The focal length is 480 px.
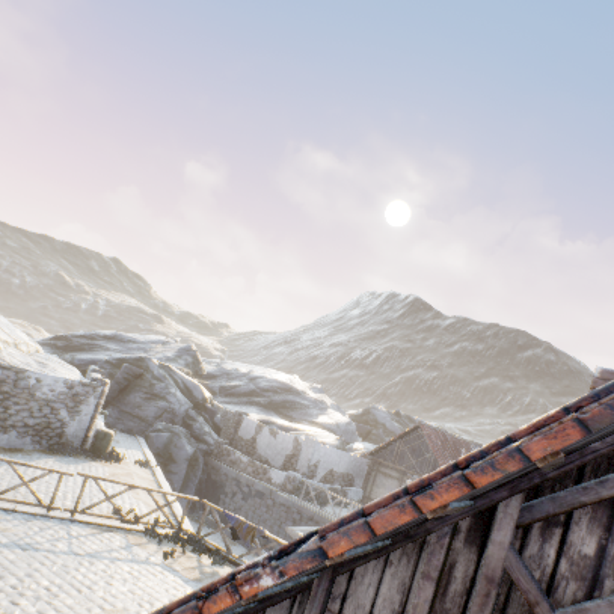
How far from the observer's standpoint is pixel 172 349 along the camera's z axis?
128 feet

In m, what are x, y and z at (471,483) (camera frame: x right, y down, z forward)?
(0.61, 0.66, 1.68)

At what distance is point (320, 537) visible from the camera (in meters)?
1.86

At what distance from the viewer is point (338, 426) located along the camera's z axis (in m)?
40.7

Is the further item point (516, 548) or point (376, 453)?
point (376, 453)

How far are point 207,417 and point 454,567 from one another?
31.0m

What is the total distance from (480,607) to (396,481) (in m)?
27.3

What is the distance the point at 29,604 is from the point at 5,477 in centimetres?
749

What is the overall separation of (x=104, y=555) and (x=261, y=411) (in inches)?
1098

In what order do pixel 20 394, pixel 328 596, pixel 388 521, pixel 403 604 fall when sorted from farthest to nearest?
pixel 20 394
pixel 328 596
pixel 403 604
pixel 388 521

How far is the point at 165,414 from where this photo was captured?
29.2 m

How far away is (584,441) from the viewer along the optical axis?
1.72 m

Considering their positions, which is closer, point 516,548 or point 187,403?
point 516,548

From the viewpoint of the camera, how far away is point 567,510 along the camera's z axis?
2.00 m

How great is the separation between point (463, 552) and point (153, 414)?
95.9 feet

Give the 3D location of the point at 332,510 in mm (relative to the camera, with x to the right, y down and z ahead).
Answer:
(1384, 10961, 24364)

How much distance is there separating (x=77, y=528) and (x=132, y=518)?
2.16 metres

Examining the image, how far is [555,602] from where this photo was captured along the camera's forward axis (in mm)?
1918

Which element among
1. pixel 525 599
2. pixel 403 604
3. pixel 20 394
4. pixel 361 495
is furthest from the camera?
pixel 361 495

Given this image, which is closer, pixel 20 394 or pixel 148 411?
pixel 20 394

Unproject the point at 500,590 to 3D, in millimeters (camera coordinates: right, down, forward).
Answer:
(894, 1320, 2032)

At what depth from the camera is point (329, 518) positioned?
22349mm

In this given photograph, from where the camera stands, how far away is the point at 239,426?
98.7 feet
